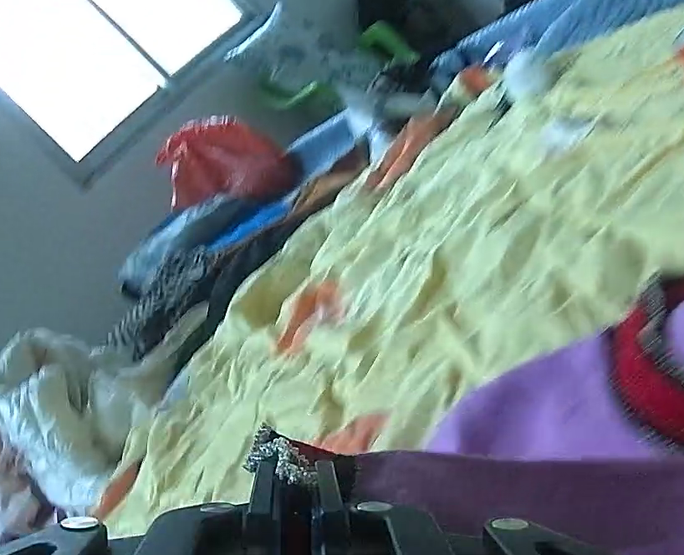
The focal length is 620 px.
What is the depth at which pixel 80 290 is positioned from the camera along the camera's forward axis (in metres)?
2.016

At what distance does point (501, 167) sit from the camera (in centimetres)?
49.4

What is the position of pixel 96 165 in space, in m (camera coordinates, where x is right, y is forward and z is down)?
(-0.880, 2.120, -0.418)

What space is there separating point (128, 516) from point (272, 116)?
2.100 meters

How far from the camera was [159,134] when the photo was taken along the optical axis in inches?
88.53

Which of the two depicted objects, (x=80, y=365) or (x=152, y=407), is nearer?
(x=152, y=407)

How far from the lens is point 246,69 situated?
2.375 metres

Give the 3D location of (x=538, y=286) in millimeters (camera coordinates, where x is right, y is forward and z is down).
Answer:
(109, 335, 4)

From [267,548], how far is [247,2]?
2744mm

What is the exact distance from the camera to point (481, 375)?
315 mm

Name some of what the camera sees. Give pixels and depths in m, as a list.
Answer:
- red bag (217, 160): 1.501 m

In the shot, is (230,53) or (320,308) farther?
(230,53)

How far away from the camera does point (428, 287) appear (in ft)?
1.369

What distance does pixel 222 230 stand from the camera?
3.960ft

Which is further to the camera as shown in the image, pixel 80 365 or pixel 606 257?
pixel 80 365

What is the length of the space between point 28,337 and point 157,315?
0.223 meters

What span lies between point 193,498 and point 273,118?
2142 millimetres

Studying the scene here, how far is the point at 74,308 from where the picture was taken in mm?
1998
